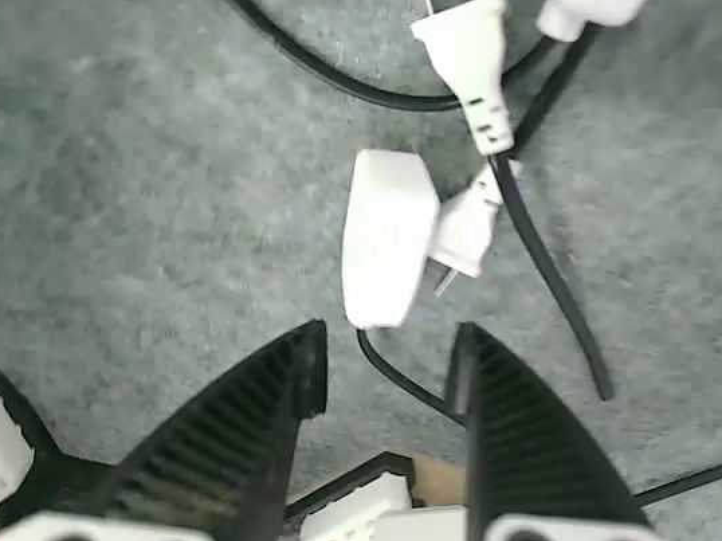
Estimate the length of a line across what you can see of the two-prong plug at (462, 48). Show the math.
True size ≈ 2.0 cm
Opposite edges: (427, 50), (504, 46)
Apparent size = √((504 - 427)² + (50 - 46)²) = 77 px
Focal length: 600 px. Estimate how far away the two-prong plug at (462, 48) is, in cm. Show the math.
Depth = focal length × true size / apparent size = 600 × 2.0 / 77 = 15.6 cm
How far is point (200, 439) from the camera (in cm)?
9.1
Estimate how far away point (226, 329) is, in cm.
22.4
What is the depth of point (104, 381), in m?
0.237
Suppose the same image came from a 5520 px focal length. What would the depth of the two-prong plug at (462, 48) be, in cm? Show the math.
Depth = focal length × true size / apparent size = 5520 × 2.0 / 77 = 143.4 cm
